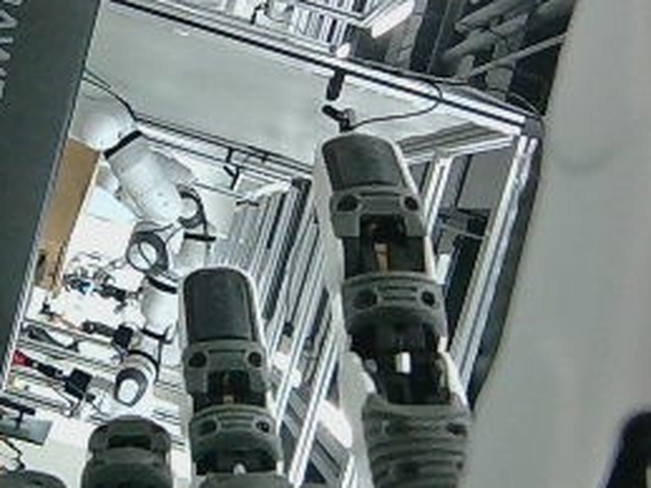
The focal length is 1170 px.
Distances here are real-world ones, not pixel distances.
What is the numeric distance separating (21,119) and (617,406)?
24.65 inches

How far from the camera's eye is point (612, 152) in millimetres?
78

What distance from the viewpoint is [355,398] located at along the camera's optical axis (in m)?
0.194

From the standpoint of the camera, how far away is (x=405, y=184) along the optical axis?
0.699ft

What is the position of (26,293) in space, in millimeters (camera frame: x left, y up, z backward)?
(190, -32, -730)

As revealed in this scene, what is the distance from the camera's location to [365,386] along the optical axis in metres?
0.195

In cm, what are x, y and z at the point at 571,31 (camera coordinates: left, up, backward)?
(-1.7, 1.5, -8.5)

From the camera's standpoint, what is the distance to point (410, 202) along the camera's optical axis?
0.212 m

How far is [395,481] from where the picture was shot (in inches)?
7.03

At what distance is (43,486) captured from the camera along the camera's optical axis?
0.152 m

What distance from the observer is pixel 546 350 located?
8.0 centimetres

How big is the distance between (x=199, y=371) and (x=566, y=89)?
6.37 inches

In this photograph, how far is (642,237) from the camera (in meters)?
0.076

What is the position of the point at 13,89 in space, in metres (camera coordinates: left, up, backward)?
(0.179, 0.089, -0.655)
